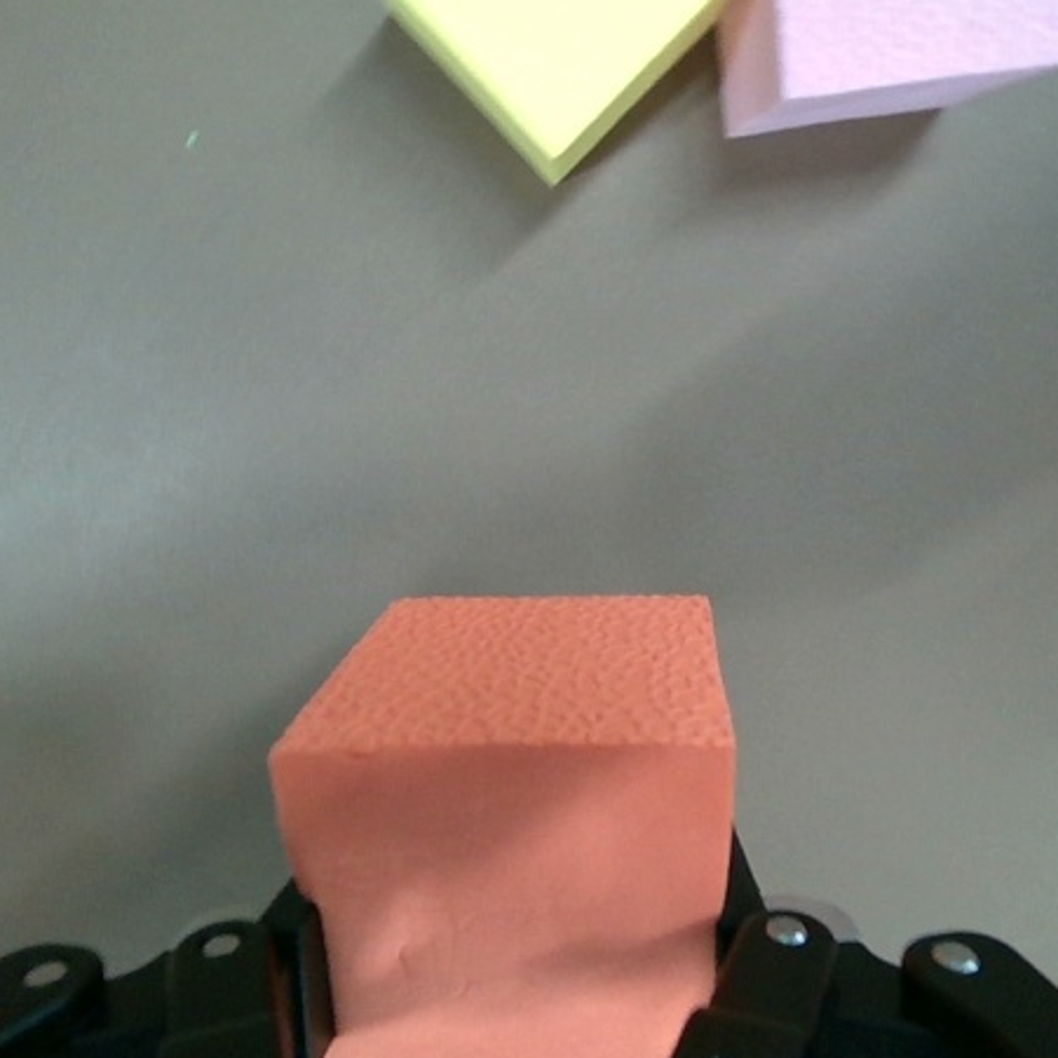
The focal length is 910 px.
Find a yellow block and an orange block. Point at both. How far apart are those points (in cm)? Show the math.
Yellow block: pixel (552, 36), depth ≈ 17.8 cm
Orange block: pixel (505, 775), depth ≈ 11.3 cm
Difference in the image plane ≈ 12.7 cm
Depth difference = 17.8 − 11.3 = 6.5 cm
Distance = √(difference in the image plane² + depth difference²) = √(12.7² + 6.5²) = 14.3 cm
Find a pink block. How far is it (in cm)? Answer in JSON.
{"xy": [833, 31], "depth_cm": 17.9}
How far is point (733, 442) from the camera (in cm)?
26.2
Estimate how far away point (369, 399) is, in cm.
25.4
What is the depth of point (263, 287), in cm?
24.5
